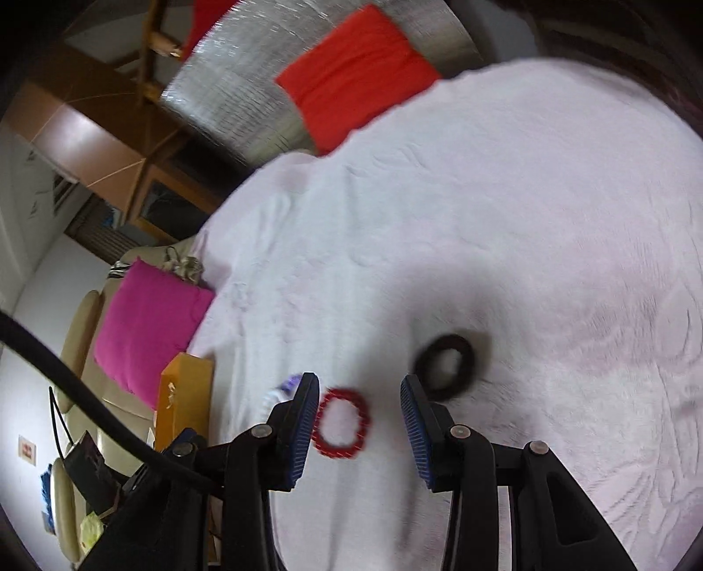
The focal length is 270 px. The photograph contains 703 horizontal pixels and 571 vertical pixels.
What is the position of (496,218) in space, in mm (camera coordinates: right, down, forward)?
(119, -78, 199)

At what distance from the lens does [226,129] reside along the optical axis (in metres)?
0.78

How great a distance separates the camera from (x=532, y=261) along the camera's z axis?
0.17m

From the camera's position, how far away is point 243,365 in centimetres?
36.2

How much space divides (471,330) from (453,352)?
0.065 ft

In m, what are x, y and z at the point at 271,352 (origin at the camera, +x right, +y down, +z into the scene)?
(-0.107, 0.053, 0.325)

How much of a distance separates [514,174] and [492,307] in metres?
0.14

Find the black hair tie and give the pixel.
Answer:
(446, 361)

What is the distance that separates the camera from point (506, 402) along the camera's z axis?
0.14 m

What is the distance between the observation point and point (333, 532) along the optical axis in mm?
166

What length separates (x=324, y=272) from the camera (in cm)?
31.3

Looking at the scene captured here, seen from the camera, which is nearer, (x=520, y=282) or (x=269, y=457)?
(x=269, y=457)

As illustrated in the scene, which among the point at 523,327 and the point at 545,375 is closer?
the point at 545,375

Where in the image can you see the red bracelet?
(342, 421)

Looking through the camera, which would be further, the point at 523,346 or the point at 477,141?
the point at 477,141

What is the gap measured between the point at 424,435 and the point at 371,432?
4.89 inches

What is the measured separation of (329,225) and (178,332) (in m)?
0.51

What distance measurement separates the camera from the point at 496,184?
0.21 metres

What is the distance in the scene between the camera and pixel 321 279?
311 millimetres
